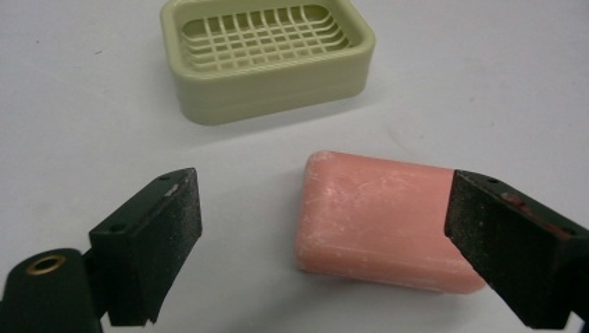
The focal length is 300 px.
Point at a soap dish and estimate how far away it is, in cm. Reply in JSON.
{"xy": [289, 40], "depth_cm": 19.9}
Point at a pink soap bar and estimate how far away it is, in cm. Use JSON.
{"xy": [371, 237], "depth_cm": 11.7}
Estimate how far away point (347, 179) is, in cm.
13.0
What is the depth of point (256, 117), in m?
0.184
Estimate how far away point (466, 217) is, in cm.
8.2
